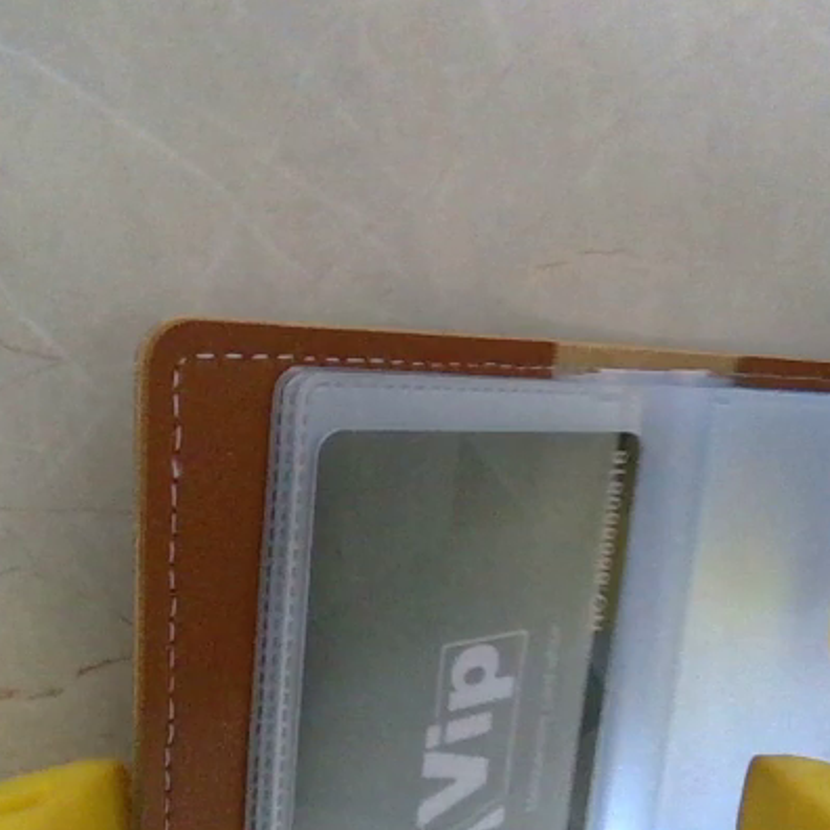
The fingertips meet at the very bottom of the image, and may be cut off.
Along the gripper's forward direction, how far do the fingertips have left to the grey credit card at x=443, y=678?
2.0 cm
what sideways move puts the gripper in line with the grey credit card at x=443, y=678?
right by 0.1 cm
